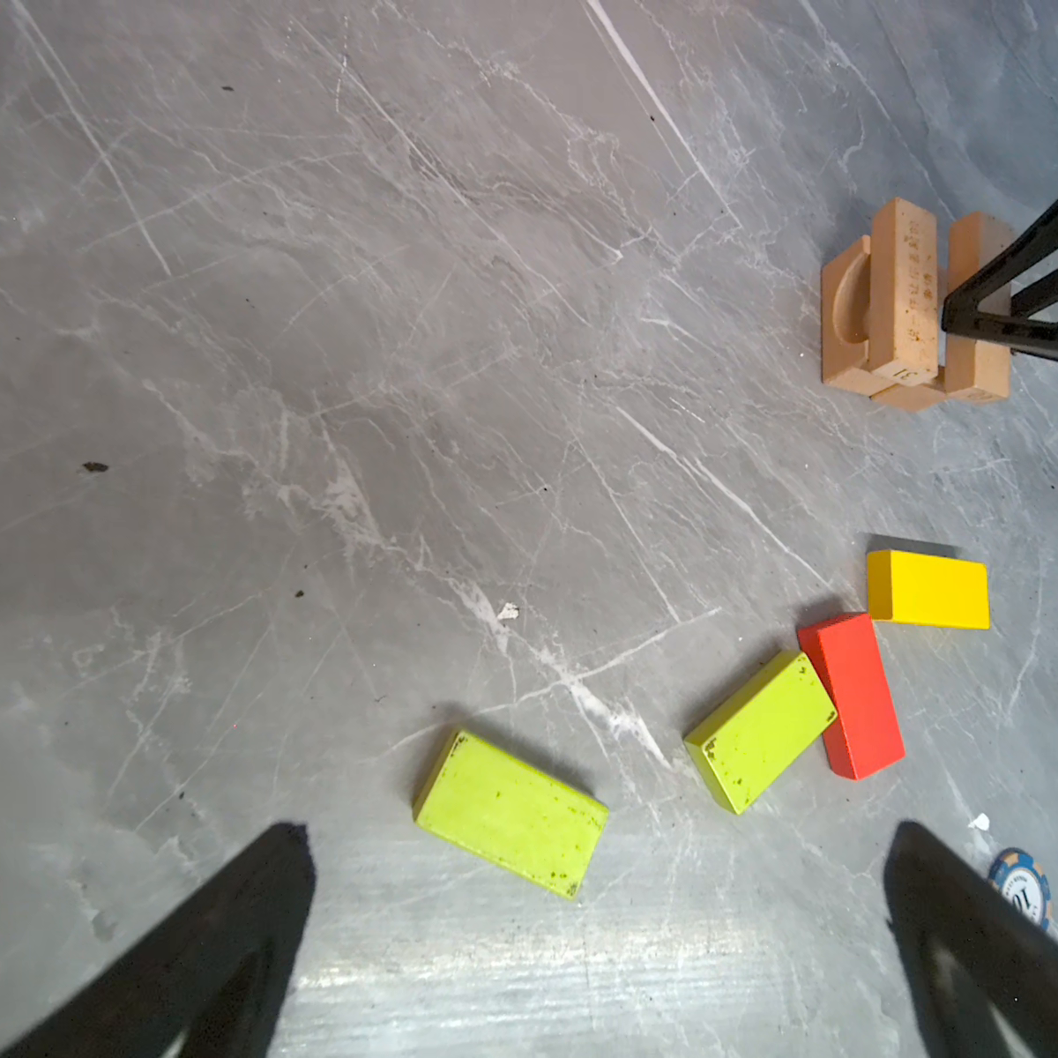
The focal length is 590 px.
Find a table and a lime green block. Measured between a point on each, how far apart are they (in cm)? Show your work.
Table: at (234, 368), depth ≈ 20.3 cm
Lime green block: at (511, 813), depth ≈ 19.8 cm
Offset across the image ≈ 16.9 cm
Depth offset = 20.3 - 19.8 = 0.5 cm
Distance = √(offset across the image² + depth offset²) = √(16.9² + 0.5²) = 16.9 cm
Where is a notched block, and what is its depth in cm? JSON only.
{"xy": [846, 310], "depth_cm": 28.5}
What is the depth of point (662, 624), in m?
0.243
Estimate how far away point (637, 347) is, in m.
0.258
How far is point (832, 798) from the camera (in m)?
0.258
